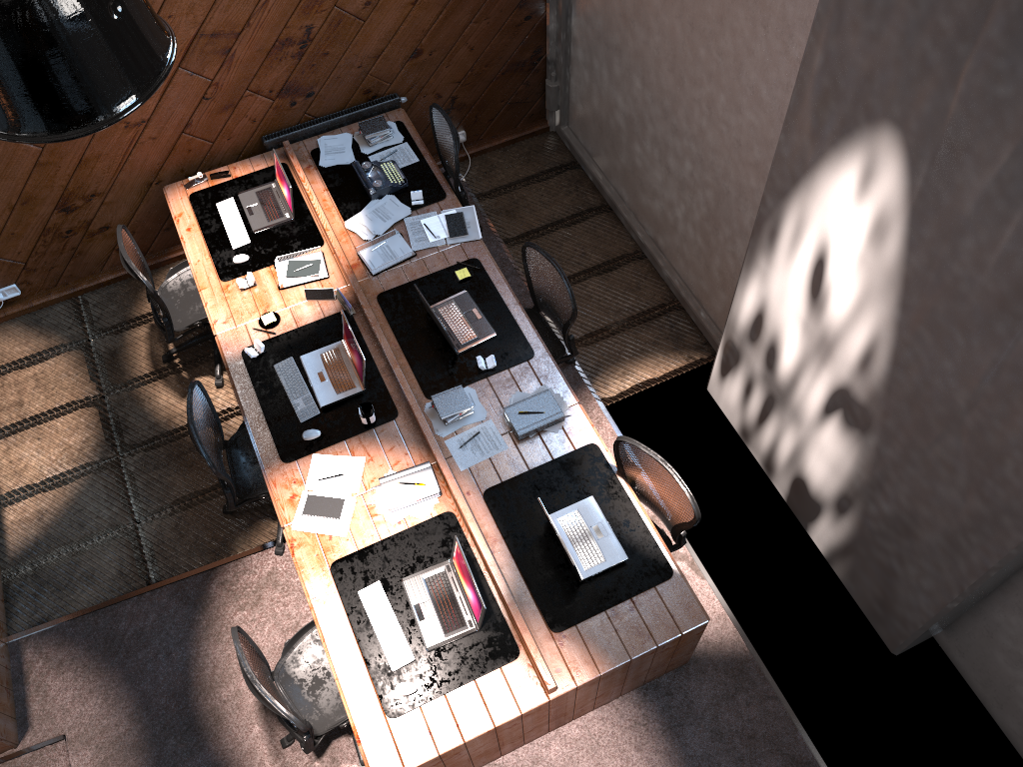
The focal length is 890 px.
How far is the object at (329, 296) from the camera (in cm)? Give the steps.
Endpoints: (304, 291), (354, 311)
Physical span: about 32.2 cm
Span in pixels = sqrt((354 - 304)^2 + (311 - 291)^2) = 54 px
Depth = focal length * physical span / span in pixels = 890 * 32.2 / 54 = 530.7 cm
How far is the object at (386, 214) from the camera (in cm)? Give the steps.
Endpoints: (366, 225), (401, 202)
Physical span: about 27.4 cm
Span in pixels = sqrt((401 - 366)^2 + (225 - 202)^2) = 42 px
Depth = focal length * physical span / span in pixels = 890 * 27.4 / 42 = 580.6 cm
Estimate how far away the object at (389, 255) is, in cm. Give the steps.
Endpoints: (363, 263), (406, 241)
Physical span: about 29.8 cm
Span in pixels = sqrt((406 - 363)^2 + (263 - 241)^2) = 48 px
Depth = focal length * physical span / span in pixels = 890 * 29.8 / 48 = 552.5 cm
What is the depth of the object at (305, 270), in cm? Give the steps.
Endpoints: (276, 273), (325, 261)
Physical span: about 31.3 cm
Span in pixels = sqrt((325 - 276)^2 + (273 - 261)^2) = 50 px
Depth = focal length * physical span / span in pixels = 890 * 31.3 / 50 = 557.1 cm
